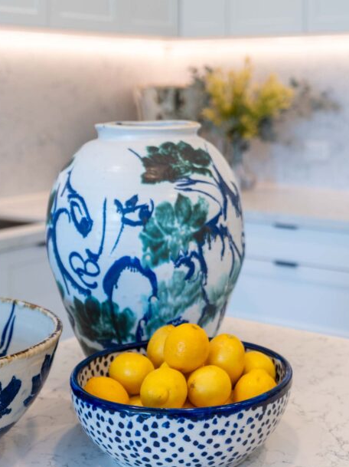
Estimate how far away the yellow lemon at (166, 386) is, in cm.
82.2
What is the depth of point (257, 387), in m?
0.863
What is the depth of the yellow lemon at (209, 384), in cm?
84.0
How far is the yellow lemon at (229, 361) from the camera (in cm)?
89.3
